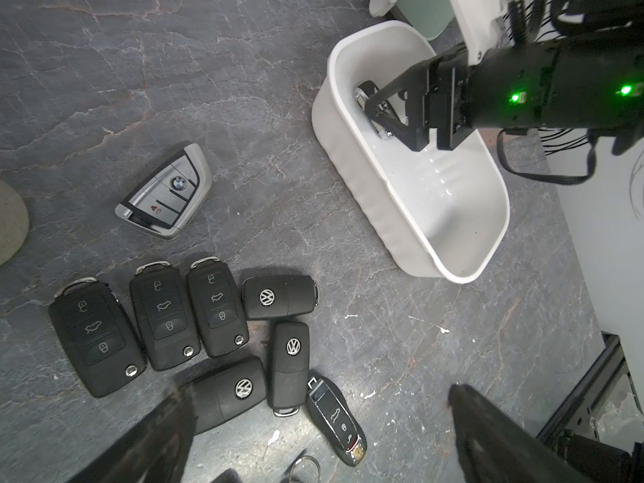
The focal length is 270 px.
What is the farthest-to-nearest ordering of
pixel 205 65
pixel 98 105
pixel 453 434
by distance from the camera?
pixel 453 434
pixel 205 65
pixel 98 105

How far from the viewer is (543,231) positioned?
48.4 centimetres

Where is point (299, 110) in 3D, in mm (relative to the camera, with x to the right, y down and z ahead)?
(-24, -128, 284)

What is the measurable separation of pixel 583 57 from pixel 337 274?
0.757 feet

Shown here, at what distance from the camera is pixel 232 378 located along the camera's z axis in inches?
7.73

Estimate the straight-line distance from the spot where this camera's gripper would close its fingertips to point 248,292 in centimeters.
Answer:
13.4

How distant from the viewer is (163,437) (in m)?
0.076

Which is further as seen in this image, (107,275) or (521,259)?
(521,259)

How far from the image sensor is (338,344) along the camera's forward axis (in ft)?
0.852

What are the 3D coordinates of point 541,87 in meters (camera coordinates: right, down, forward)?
(0.157, -0.103, 0.193)

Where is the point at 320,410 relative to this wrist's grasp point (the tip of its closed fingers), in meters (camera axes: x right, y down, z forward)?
(-0.002, 0.080, 0.128)

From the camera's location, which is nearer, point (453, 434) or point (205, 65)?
point (205, 65)

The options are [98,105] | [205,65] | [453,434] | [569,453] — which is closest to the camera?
[98,105]

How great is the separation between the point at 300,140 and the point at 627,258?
2.153 ft

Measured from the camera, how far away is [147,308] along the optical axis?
7.07 inches

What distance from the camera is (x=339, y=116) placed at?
23.6 centimetres

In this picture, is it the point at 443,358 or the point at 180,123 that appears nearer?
the point at 180,123

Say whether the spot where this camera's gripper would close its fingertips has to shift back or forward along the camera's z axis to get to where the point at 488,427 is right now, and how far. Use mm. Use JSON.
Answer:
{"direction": "back", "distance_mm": 21}

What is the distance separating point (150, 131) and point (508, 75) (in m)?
0.280

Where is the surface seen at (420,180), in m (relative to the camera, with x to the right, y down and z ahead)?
(0.126, -0.073, 0.349)

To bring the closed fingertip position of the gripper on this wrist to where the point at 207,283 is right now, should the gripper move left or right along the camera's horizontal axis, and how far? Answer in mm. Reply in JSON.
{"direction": "left", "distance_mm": 85}

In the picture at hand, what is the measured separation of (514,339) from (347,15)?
18.58 inches

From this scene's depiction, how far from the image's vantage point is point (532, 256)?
453 mm

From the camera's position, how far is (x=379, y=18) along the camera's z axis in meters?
0.369

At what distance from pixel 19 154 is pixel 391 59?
1.087 ft

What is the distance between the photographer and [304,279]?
239mm

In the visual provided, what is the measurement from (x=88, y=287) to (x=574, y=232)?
78.1 cm
